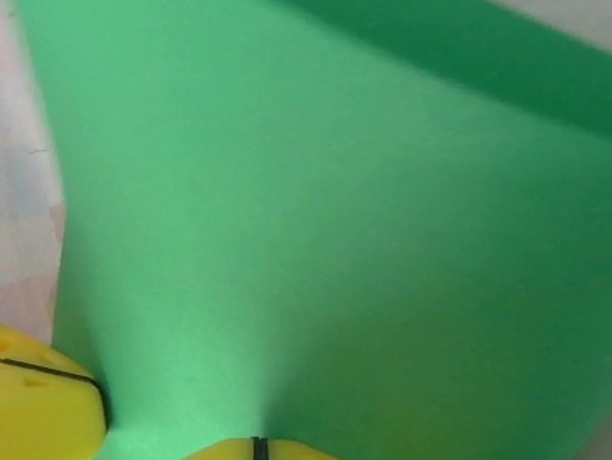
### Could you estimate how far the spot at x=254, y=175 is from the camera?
8.0 cm

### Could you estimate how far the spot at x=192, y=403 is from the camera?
10.3 cm

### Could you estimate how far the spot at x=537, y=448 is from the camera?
6.4 cm

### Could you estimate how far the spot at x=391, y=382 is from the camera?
7.4 cm

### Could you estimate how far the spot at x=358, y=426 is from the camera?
7.9 cm

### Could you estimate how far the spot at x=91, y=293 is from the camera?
11.7 cm

